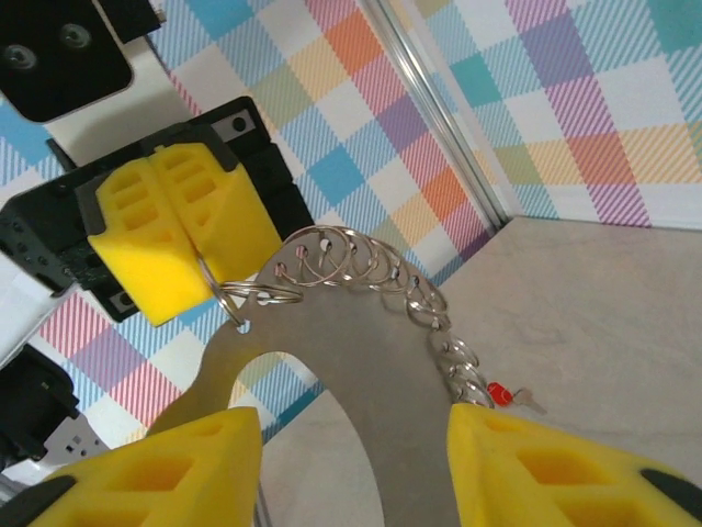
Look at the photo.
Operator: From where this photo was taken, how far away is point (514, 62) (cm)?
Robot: The distance between the lens and point (514, 62) is 65.3cm.
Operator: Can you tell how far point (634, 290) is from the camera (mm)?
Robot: In this image, the depth of point (634, 290) is roughly 574mm.
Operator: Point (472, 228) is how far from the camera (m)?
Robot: The range from the camera to point (472, 228) is 0.965m.
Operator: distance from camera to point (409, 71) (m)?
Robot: The depth of point (409, 71) is 0.830m.
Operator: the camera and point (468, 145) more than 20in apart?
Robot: Yes
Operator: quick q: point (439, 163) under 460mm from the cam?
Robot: No
